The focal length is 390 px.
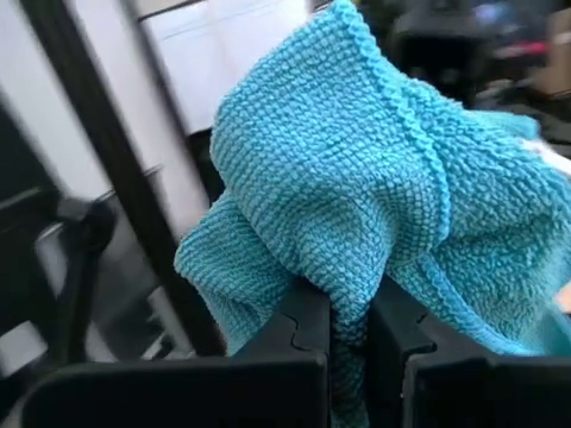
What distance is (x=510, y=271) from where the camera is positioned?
98 mm

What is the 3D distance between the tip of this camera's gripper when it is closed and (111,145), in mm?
399

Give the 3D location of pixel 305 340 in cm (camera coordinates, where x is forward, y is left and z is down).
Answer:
(6.4, -0.3, 2.1)

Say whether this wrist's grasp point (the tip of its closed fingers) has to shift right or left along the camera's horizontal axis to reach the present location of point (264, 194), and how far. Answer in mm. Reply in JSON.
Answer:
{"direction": "left", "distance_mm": 22}

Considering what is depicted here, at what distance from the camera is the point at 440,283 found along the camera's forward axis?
0.096 metres

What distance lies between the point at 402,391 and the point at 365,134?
0.054 meters

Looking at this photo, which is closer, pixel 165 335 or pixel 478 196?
pixel 478 196

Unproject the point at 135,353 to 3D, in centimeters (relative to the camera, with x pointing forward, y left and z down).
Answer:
(131.5, 49.9, 46.6)

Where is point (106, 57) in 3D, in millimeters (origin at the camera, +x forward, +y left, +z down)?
(2953, 1326, -1164)

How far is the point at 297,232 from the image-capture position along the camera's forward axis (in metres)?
0.088

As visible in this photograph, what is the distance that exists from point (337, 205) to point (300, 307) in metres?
0.024

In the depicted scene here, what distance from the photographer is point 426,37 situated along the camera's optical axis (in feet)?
0.681

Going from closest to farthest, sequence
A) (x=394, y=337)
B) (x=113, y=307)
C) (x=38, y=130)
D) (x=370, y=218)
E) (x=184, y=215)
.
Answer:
(x=394, y=337)
(x=370, y=218)
(x=113, y=307)
(x=38, y=130)
(x=184, y=215)

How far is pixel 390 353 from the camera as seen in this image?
64 mm

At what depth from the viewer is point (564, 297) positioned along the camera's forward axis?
24.85 inches

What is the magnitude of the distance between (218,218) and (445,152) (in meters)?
0.059

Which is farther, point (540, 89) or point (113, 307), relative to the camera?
point (540, 89)

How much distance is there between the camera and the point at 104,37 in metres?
2.971

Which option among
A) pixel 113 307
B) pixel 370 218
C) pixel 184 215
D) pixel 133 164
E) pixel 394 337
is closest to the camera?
pixel 394 337

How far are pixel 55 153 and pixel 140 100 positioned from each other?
0.790 meters

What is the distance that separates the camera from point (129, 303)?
4.340 ft

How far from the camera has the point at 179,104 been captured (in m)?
3.414

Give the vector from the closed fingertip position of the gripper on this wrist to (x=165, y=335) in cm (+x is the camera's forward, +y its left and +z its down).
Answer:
(130.0, 44.3, 41.8)

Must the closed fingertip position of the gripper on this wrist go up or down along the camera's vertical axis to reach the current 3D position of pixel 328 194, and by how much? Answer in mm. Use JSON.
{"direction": "up", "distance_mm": 23}

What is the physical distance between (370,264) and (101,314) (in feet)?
4.268

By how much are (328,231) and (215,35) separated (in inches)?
136.70
